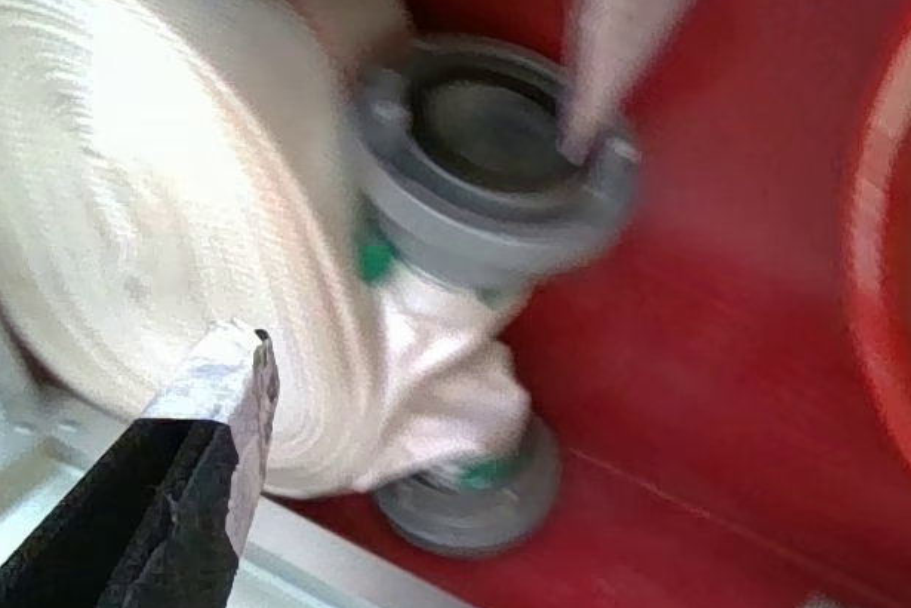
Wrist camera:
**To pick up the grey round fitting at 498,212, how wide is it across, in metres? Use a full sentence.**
The physical width of the grey round fitting at 498,212 comes out to 0.106 m.

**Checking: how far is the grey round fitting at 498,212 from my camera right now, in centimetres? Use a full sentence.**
In camera coordinates, the grey round fitting at 498,212 has a depth of 33.7 cm.

